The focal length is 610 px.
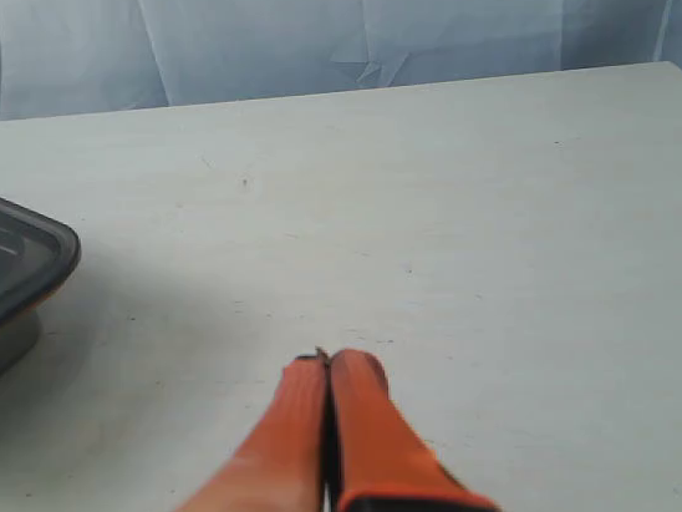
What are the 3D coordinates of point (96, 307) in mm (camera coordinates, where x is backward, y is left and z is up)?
(-413, 164, -34)

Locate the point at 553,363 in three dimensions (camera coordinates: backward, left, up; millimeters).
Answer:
(-348, -118, -59)

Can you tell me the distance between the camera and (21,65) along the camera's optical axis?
0.734 meters

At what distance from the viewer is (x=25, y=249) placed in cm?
36.0

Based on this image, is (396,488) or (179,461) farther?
(179,461)

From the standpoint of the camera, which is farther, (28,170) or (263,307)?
(28,170)

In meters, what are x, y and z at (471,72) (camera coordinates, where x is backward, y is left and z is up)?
(-0.722, -0.154, 0.216)

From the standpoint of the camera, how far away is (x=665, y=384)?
13.03 inches

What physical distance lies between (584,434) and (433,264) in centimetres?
15.1

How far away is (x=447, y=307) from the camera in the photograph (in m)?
0.389

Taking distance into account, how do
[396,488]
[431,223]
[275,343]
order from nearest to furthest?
1. [396,488]
2. [275,343]
3. [431,223]

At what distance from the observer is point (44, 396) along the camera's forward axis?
0.354 metres

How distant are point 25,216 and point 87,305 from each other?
0.071 meters

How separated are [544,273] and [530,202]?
8.7cm

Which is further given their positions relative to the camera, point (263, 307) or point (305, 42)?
point (305, 42)

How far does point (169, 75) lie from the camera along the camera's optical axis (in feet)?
2.401

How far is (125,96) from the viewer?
0.753 meters

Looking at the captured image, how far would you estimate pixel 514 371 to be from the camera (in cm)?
34.4

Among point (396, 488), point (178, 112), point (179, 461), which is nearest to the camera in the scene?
point (396, 488)

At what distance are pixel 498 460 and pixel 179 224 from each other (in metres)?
0.301

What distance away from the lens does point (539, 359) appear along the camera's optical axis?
0.350 metres

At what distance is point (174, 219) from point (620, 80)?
47.8 centimetres

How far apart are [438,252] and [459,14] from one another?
14.51 inches
